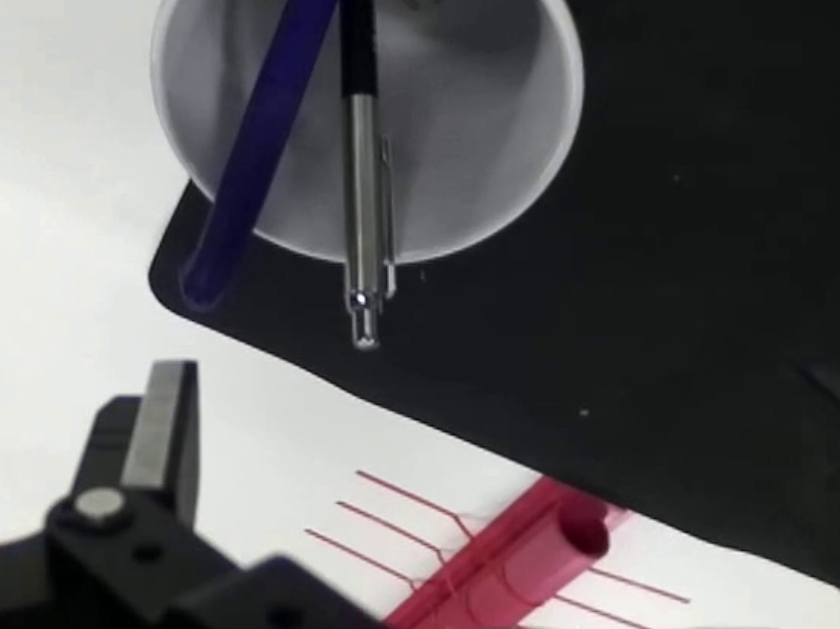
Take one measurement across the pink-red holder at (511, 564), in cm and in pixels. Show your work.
Actual size ≈ 3.9 cm
Opposite edges: (477, 532), (538, 606)
Apparent size = √((538 - 477)² + (606 - 532)²) = 96 px
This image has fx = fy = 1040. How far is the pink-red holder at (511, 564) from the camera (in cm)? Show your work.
Depth = focal length · actual size / apparent size = 1040 · 3.9 / 96 = 42.2 cm
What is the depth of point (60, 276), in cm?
40.4
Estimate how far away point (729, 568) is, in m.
0.453
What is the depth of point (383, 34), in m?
0.302
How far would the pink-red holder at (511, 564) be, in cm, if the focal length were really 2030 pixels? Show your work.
Depth = focal length · actual size / apparent size = 2030 · 3.9 / 96 = 82.5 cm
